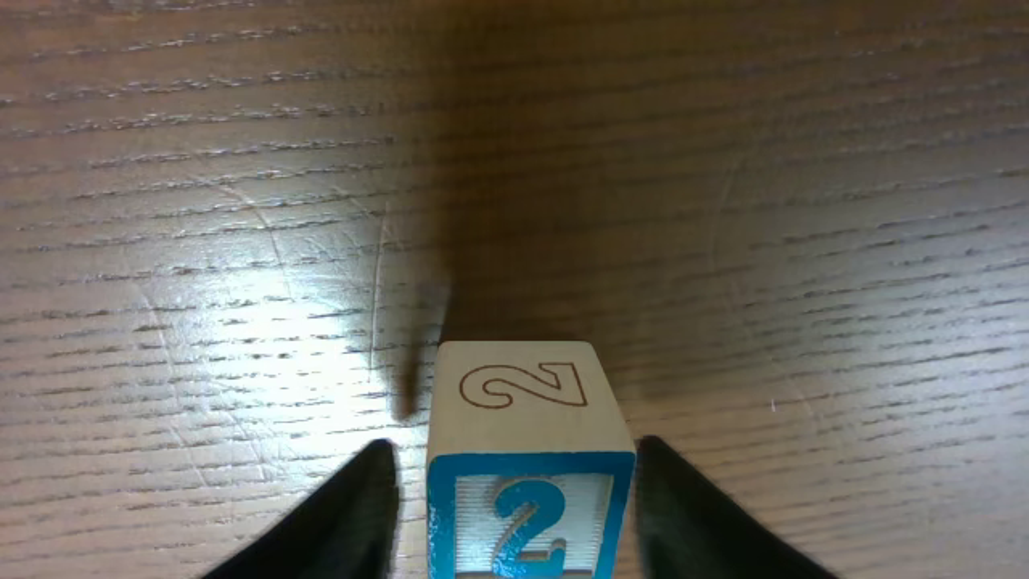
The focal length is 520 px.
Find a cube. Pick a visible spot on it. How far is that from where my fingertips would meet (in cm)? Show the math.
Where the fingertips would meet: at (508, 479), depth: about 9.5 cm
Cube: at (531, 441), depth: about 7.3 cm
Forward = object depth - fingertip depth = 7.3 - 9.5 = -2.2 cm
Right of the fingertips: about 0.3 cm
Down from the fingertips: about -1.3 cm
Distance = sqrt(forward^2 + right^2 + down^2) = sqrt((-2.2)^2 + 0.3^2 + (-1.3)^2) = 2.6 cm
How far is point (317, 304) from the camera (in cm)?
9.3
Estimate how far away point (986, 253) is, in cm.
9.9
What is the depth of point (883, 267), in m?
0.099
